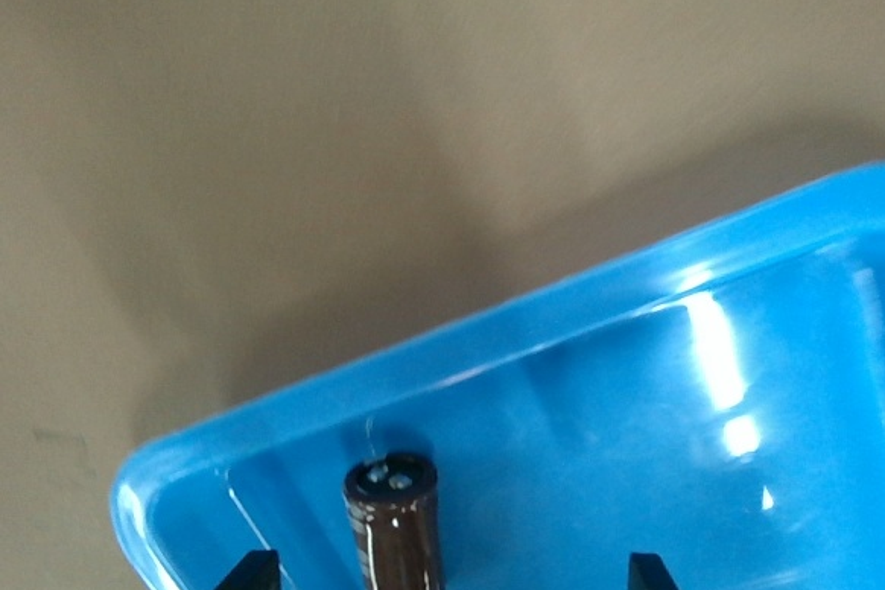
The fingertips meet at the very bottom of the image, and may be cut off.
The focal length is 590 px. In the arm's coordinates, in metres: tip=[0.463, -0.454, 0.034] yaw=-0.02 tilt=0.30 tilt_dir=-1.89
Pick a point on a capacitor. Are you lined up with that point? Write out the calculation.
Capacitor: pixel (399, 555)
Spot straight below the gripper: (471, 501)
Error right in the picture: about -0.020 m
Error up in the picture: about -0.004 m
Picture right, in the arm's axes = (cos(yaw), sin(yaw)) = (cos(-0.02), sin(-0.02)) = (1.000, -0.020)
Picture up, in the arm's axes = (-sin(yaw), cos(yaw)) = (0.020, 1.000)
Move = error right * picture right + error up * picture up = -0.020 * (1.000, -0.020) + (-0.004) * (0.020, 1.000) = (-0.020, -0.004) m
New position = tip + move = (0.463, -0.454) + (-0.020, -0.004) = (0.443, -0.458) m
Length of the move = sqrt((-0.020)^2 + (-0.004)^2) = 0.02040 m
Lined up (within 0.02 m)? 0.02040 >= 0.02, so no
